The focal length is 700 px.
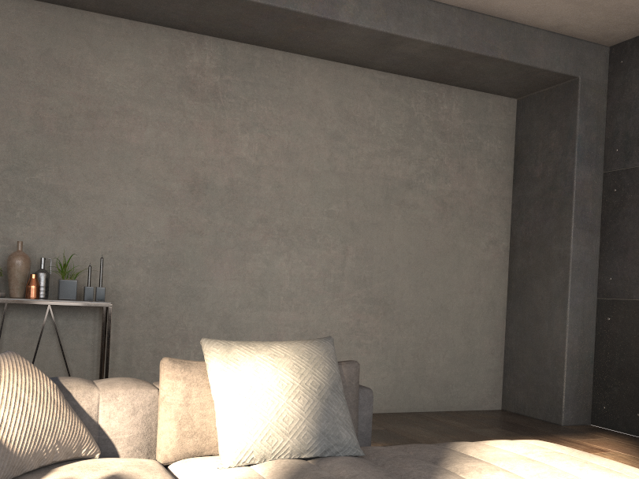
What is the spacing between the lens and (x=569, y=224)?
5530mm

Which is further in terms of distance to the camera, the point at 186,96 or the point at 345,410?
the point at 186,96

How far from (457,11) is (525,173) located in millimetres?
1623

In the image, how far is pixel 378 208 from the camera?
18.5ft

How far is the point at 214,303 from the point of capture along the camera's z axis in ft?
16.5

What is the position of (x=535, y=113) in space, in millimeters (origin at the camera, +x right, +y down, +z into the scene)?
(1843, -1068, 6021)

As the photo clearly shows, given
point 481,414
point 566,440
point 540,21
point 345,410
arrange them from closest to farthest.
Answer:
point 345,410, point 566,440, point 540,21, point 481,414

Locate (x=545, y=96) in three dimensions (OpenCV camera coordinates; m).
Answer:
(1.90, -1.19, 5.93)

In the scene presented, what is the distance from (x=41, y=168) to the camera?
4616 mm

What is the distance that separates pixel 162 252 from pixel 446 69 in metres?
2.63

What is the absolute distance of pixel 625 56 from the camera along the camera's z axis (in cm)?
557

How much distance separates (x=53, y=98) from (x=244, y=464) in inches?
130

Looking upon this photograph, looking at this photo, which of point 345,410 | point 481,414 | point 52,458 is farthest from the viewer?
point 481,414

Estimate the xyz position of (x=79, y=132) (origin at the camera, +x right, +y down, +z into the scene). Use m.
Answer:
(-1.61, -0.71, 4.73)

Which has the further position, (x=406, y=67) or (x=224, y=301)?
(x=406, y=67)

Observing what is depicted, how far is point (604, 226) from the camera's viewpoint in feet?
18.3

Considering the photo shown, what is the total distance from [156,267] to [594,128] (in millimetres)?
3589

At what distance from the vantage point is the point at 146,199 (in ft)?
16.0

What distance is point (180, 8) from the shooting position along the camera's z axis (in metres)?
4.66

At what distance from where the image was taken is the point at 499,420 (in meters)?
5.50

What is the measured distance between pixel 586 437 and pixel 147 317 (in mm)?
3265

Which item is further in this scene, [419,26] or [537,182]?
[537,182]

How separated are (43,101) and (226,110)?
124cm
